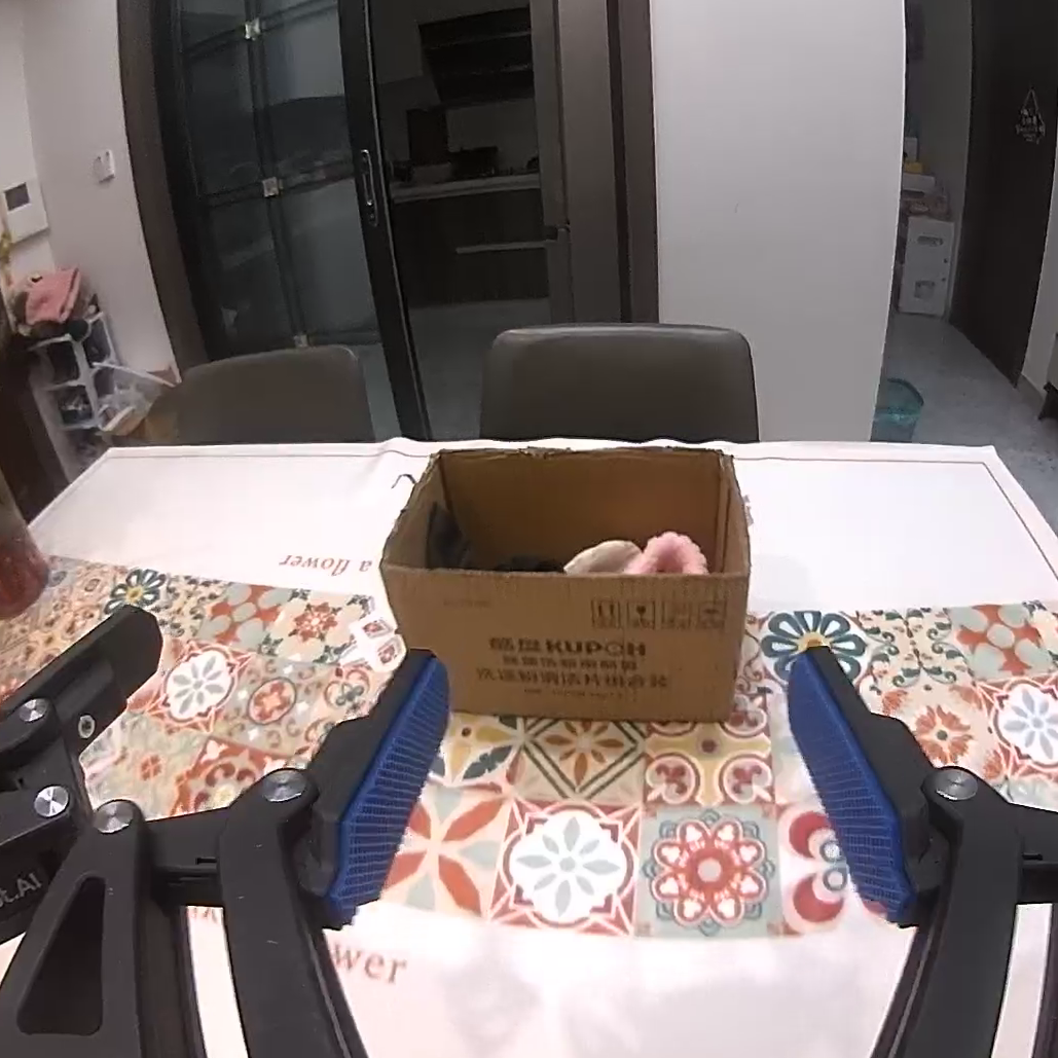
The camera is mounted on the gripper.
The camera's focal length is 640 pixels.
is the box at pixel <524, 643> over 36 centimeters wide No
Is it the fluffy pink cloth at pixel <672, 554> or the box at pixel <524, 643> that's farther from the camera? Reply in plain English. Given the fluffy pink cloth at pixel <672, 554> and the box at pixel <524, 643>, the farther one from the lens is the fluffy pink cloth.
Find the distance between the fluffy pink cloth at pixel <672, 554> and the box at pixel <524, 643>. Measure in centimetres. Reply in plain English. The distance of the fluffy pink cloth at pixel <672, 554> from the box at pixel <524, 643> is about 13.0 centimeters.
